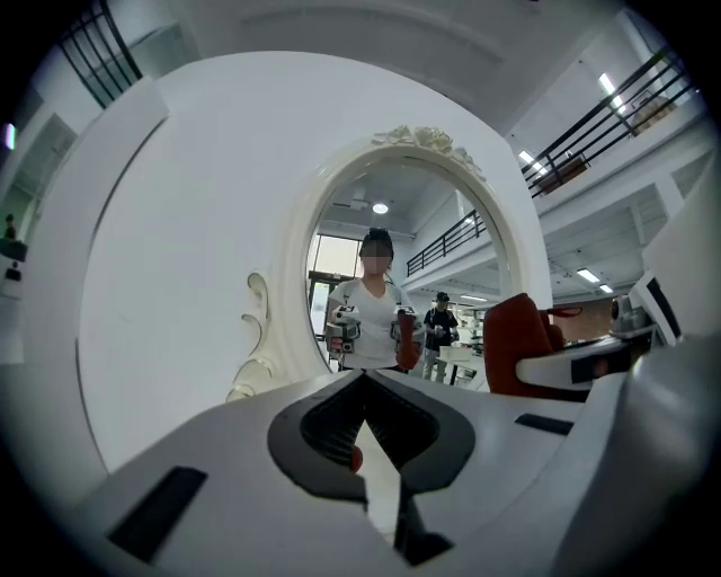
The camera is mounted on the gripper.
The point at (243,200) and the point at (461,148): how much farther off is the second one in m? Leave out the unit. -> 0.059
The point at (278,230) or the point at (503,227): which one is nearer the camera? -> point at (278,230)
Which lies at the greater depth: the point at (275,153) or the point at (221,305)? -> point at (275,153)
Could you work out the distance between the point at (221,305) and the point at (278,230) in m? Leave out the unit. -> 0.153
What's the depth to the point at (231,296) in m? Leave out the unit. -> 0.229
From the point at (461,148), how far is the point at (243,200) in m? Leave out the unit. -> 0.509
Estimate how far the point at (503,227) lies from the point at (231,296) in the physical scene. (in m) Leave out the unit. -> 0.585
